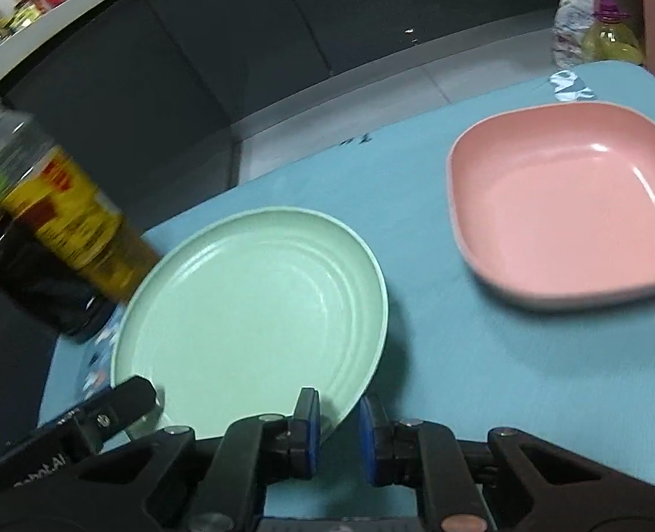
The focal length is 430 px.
Euclidean the light blue cloth at pixel (537, 364)–the square pink plastic dish at pixel (578, 207) (mm)	99
camera depth of point (565, 226) (mm)	214
real distance point (249, 262) to point (4, 432) (mm)	399
nearest pick (the square pink plastic dish at pixel (578, 207), the light blue cloth at pixel (537, 364))	light blue cloth
point (435, 456) distance to camera (mm)	77
viewer distance to point (4, 432) (mm)	354
point (34, 260) z-depth (mm)	280
proximity winner point (249, 262) vs point (222, 414)	point (222, 414)
